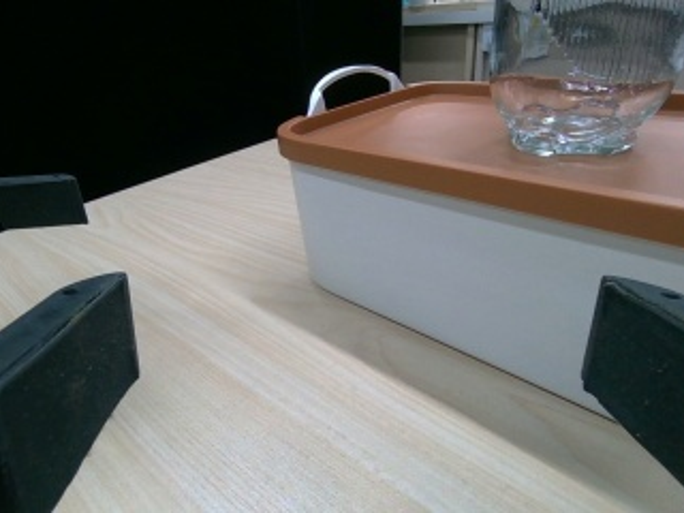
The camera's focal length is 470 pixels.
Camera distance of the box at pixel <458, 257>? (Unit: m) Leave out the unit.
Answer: 0.210
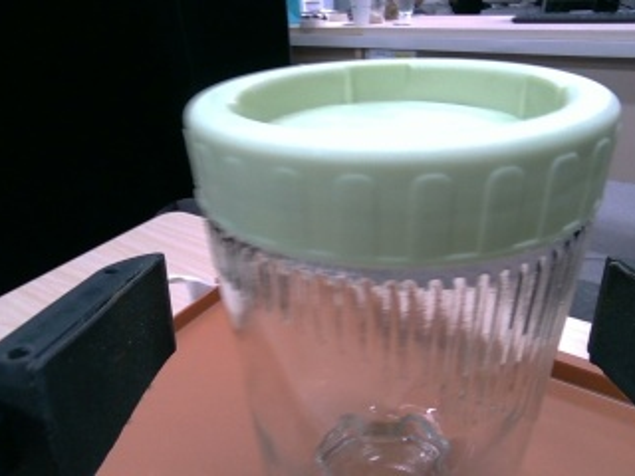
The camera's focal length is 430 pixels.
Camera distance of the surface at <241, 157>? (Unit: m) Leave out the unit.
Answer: 0.065
